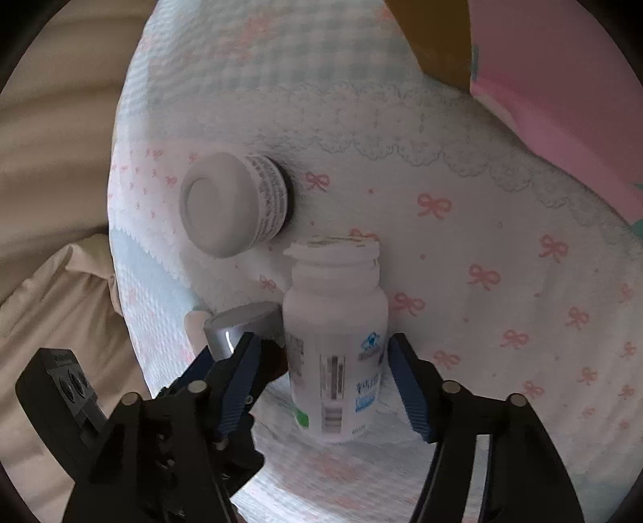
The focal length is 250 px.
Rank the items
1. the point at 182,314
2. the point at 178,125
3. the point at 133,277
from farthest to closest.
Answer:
the point at 133,277
the point at 182,314
the point at 178,125

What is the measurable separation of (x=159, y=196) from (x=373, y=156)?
0.742 ft

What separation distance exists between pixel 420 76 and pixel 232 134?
125mm

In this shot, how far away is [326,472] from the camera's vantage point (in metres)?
0.208

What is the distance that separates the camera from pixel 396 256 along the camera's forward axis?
0.386 ft

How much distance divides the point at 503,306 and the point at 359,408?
8.9 centimetres

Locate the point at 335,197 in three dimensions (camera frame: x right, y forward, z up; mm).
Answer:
(7, 124, 41)

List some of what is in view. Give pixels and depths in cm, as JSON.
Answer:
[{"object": "white bottle", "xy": [336, 346], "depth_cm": 10.0}]

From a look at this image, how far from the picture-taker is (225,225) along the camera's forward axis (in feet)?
0.368

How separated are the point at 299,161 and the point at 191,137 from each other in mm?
117

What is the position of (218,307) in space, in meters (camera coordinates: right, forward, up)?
(-0.093, 0.205, -0.028)

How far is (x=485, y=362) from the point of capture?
106 mm

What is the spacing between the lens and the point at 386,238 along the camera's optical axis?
4.62 inches

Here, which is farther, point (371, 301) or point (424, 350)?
point (424, 350)

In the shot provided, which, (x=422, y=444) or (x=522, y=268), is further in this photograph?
(x=422, y=444)

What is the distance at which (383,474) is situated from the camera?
168 mm

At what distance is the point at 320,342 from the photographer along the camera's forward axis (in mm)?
101

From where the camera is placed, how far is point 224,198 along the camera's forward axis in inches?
4.23
